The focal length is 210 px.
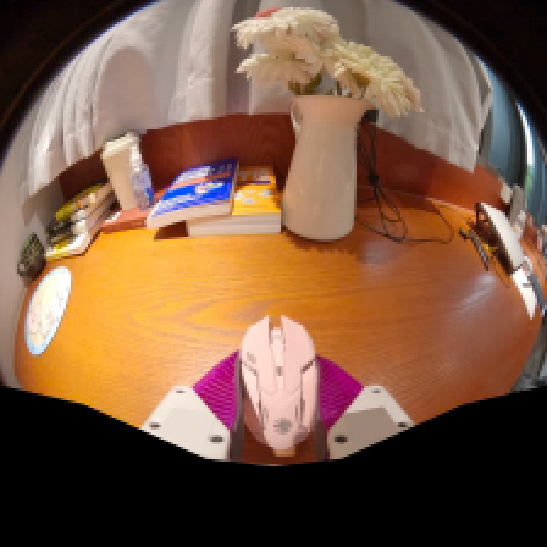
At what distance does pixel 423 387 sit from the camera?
0.163 m

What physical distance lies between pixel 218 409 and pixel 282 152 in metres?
0.482

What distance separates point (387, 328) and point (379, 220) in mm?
240

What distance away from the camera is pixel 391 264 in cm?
29.1

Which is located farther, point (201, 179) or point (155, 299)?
point (201, 179)

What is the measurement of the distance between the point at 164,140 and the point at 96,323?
0.403 meters

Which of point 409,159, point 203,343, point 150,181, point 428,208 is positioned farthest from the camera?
point 428,208

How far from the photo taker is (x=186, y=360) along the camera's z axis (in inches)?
7.58

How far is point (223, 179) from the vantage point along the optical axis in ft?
1.134

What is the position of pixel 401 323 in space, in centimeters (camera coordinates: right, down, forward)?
(15.6, 6.2, 22.2)

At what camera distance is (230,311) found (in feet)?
0.773

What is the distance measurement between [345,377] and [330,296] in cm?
14.7

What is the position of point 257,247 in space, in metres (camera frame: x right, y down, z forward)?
(-0.024, -0.036, 0.310)

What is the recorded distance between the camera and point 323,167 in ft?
0.834

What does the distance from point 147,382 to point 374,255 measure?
347 mm

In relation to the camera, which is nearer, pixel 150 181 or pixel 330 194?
pixel 330 194

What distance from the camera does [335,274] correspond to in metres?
0.276

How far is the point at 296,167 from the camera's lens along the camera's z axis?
279 millimetres

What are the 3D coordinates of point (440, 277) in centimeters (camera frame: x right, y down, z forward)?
(27.9, 0.7, 27.5)

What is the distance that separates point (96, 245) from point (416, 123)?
66.9 centimetres

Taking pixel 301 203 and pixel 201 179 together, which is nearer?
pixel 301 203

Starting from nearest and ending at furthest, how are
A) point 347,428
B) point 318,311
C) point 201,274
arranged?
point 347,428 → point 318,311 → point 201,274

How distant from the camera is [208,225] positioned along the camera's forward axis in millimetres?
314
